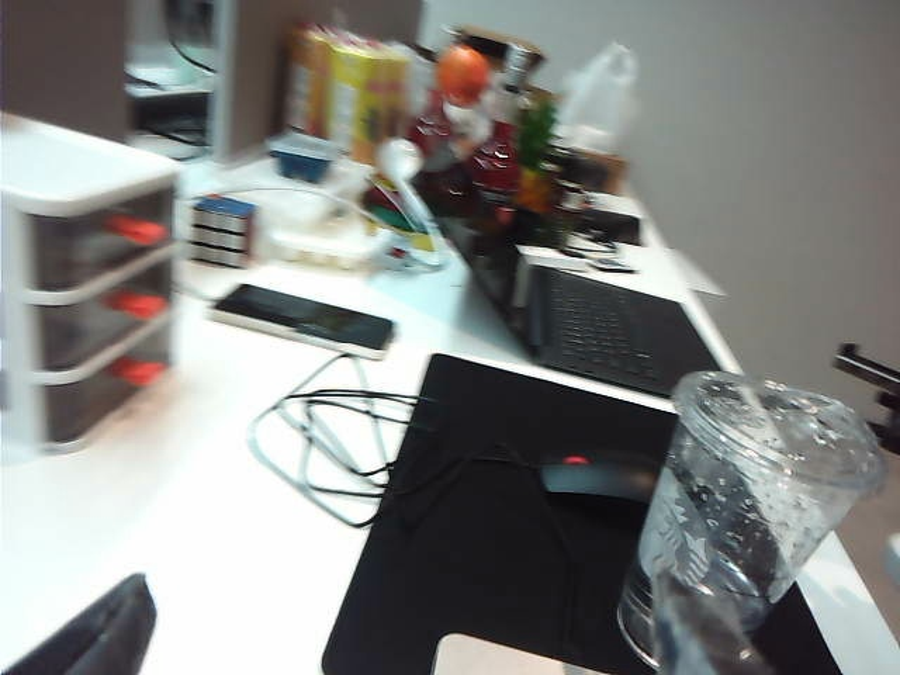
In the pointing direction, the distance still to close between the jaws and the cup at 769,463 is 15.0cm.
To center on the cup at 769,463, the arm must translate right.
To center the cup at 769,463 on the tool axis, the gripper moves 13.9cm right and 9.9cm down.
